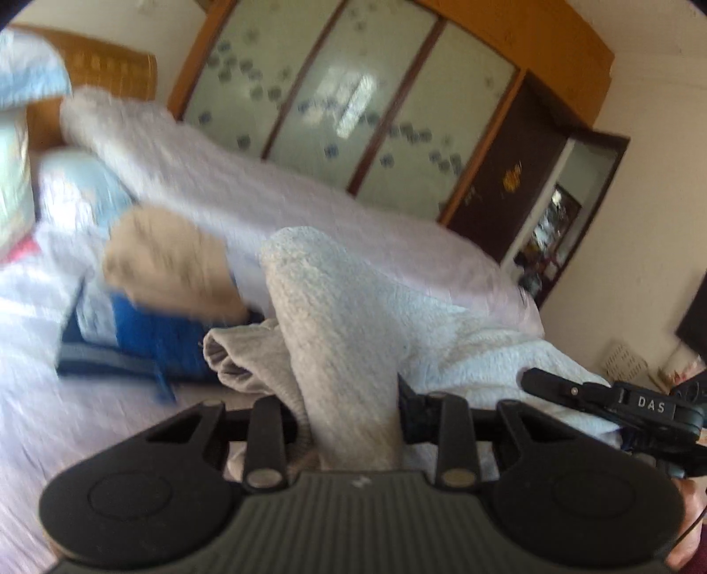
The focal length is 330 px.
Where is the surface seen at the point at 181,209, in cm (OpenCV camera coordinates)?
(-43.8, -23.2, 69.2)

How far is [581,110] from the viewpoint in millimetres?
1851

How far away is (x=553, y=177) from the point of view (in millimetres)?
2465

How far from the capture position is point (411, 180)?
208.1 centimetres

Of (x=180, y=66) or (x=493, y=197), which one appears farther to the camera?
(x=493, y=197)

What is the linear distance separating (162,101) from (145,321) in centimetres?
186.0

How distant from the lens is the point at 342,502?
53 millimetres

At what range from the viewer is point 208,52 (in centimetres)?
141.1

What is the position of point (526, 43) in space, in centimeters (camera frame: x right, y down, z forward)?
(115.5, -183.3, 154.7)

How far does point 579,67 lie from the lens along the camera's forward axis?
1645 mm

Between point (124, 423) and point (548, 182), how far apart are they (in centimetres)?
317.0

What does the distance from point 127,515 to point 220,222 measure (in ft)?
2.559

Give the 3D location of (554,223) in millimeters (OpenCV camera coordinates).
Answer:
(1849, -778, 2716)

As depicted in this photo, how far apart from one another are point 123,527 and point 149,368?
395 mm

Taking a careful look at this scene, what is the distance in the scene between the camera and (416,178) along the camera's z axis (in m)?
2.077

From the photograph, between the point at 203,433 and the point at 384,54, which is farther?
the point at 384,54

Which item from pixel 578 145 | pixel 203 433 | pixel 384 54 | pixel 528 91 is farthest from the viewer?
pixel 578 145

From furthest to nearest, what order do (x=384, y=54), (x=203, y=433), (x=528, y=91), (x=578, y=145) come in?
(x=578, y=145) → (x=528, y=91) → (x=384, y=54) → (x=203, y=433)

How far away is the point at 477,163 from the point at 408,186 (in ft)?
1.730

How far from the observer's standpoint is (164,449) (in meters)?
0.062

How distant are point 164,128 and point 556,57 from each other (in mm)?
2573

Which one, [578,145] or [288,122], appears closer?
[288,122]

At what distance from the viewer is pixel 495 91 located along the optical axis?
179.7cm
